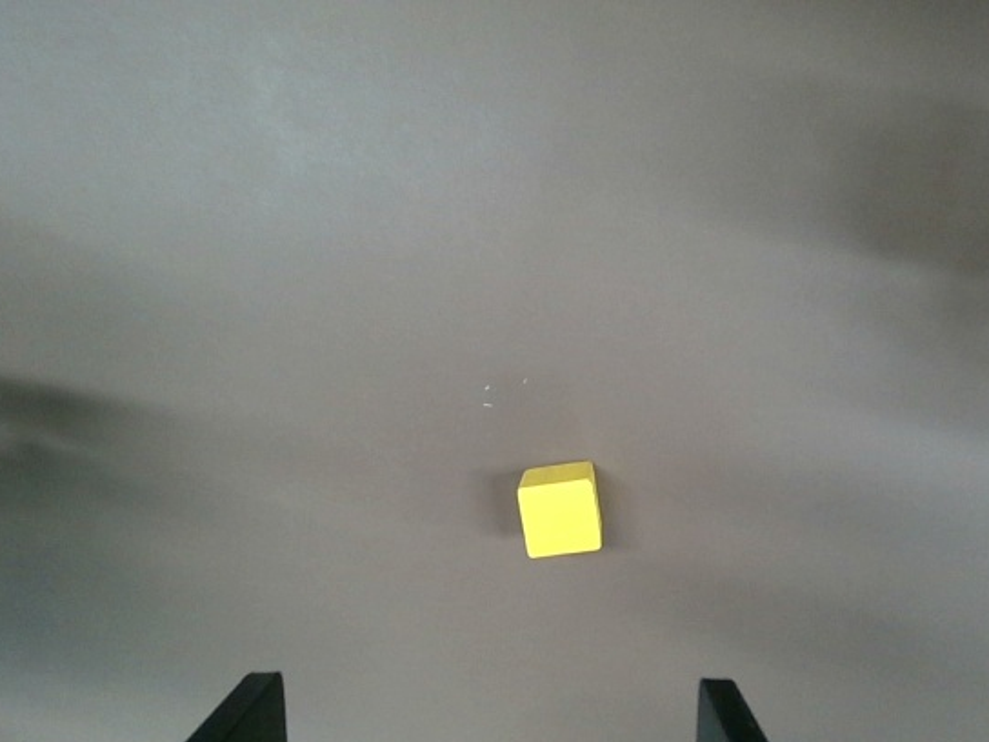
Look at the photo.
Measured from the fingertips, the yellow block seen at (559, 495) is 293mm away.
